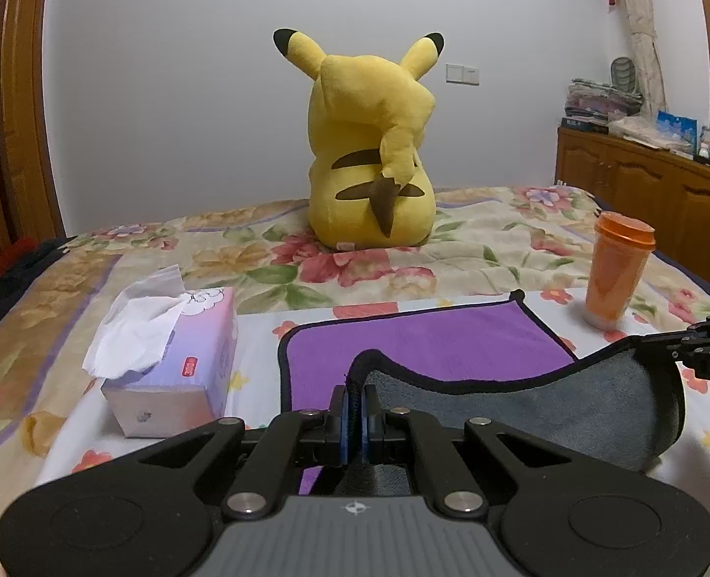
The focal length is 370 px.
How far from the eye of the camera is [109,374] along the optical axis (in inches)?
8.41

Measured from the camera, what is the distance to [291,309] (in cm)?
46.6

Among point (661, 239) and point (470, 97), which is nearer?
point (661, 239)

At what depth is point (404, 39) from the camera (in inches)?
51.69

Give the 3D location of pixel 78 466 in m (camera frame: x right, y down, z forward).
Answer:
(-0.219, 0.135, 0.201)

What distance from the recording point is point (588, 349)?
342 mm

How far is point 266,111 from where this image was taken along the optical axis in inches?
53.70

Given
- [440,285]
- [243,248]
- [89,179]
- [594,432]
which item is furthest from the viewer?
[89,179]

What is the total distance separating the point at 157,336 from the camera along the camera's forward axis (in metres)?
0.26

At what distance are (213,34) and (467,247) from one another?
135.7cm

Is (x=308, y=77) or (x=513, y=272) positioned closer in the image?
(x=513, y=272)

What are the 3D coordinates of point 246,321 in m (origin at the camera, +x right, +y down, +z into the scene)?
(-0.122, 0.036, 0.402)

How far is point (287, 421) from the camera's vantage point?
95 millimetres

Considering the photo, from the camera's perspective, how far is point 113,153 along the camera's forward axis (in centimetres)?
128.7

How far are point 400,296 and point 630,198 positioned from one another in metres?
1.38

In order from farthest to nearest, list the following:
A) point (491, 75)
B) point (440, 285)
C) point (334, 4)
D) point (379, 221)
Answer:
1. point (491, 75)
2. point (334, 4)
3. point (379, 221)
4. point (440, 285)

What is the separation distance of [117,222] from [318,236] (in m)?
1.31

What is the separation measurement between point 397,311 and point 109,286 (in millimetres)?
453

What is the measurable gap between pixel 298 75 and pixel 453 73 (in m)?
0.68

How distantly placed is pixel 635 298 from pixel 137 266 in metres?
0.84

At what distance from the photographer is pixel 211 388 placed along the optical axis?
9.55 inches

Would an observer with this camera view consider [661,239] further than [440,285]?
Yes

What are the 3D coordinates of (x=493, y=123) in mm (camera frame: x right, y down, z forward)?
(653, -797, 1544)
